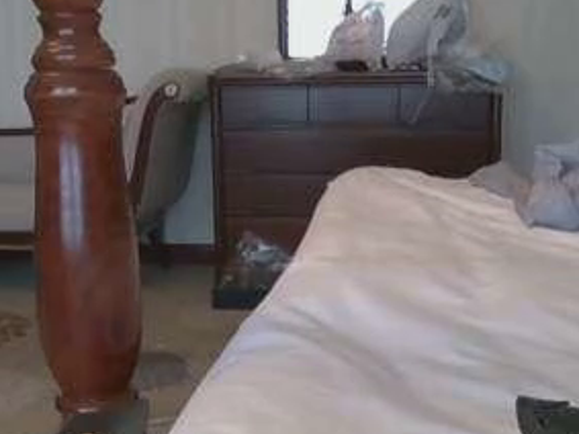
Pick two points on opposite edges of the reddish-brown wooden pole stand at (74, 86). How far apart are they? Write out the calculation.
Physical size ~ 8.4 cm
Edges: (25, 90), (121, 84)
Size in pixels = sqrt((121 - 25)**2 + (90 - 84)**2) = 96 px
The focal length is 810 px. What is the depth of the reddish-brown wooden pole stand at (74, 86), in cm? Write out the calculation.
Depth = focal length * physical size / size in pixels = 810 * 8.4 / 96 = 70.9 cm
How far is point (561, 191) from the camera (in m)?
1.14
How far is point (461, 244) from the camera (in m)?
1.02
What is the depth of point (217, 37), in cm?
371.4
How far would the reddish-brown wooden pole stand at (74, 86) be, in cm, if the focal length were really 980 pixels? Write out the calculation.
Depth = focal length * physical size / size in pixels = 980 * 8.4 / 96 = 85.8 cm
